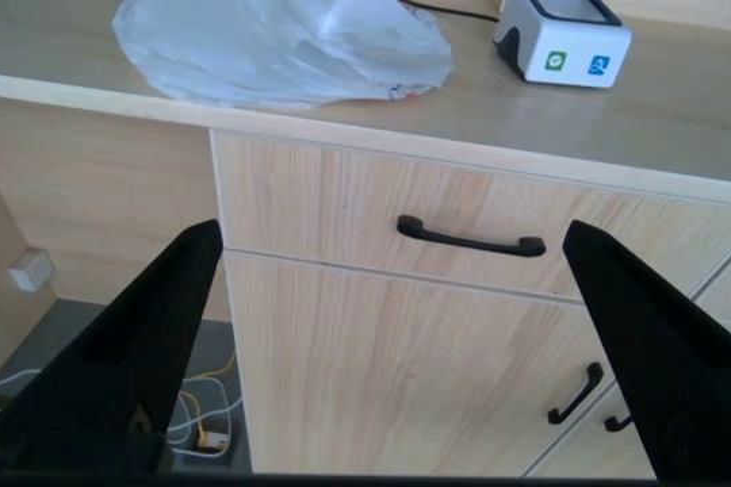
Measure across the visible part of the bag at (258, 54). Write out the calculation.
Actual size ≈ 26.1 cm
Edges: (126, 54), (451, 54)
Size in pixels = 451 − 126 = 325 px
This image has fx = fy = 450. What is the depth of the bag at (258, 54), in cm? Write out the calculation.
Distance = focal length × actual size / size in pixels = 450 × 26.1 / 325 = 36.1 cm
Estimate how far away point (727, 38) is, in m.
0.538
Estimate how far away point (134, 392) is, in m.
0.079
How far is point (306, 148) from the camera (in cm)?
36.5
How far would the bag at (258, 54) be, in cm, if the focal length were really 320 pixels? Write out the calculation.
Distance = focal length × actual size / size in pixels = 320 × 26.1 / 325 = 25.7 cm
